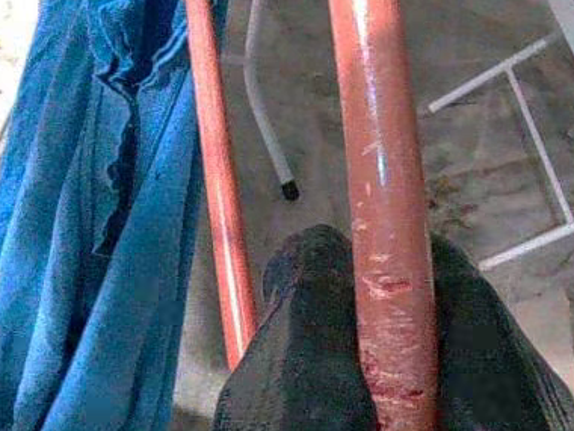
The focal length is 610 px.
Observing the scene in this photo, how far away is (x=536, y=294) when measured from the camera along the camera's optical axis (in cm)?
112.5

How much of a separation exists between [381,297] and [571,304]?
1.215m

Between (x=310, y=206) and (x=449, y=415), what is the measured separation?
3.316 ft

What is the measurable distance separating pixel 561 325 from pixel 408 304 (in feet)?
3.837

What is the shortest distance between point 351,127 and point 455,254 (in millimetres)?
25

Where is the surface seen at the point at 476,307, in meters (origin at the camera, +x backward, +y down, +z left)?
(-0.068, 0.010, -0.022)

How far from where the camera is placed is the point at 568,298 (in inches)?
45.08

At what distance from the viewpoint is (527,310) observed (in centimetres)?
109.5

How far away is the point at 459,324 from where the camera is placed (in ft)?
0.215

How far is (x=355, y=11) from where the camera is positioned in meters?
0.067

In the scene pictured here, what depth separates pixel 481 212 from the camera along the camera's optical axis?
1.188 meters

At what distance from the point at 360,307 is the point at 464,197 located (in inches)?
46.64

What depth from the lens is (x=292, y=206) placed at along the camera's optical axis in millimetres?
1054

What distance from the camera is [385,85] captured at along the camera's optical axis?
0.210 ft

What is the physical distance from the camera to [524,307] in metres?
1.096

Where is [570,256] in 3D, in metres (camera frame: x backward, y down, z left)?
(-1.209, 0.082, -0.578)

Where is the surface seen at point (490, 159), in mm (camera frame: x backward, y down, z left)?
(-1282, -120, -433)
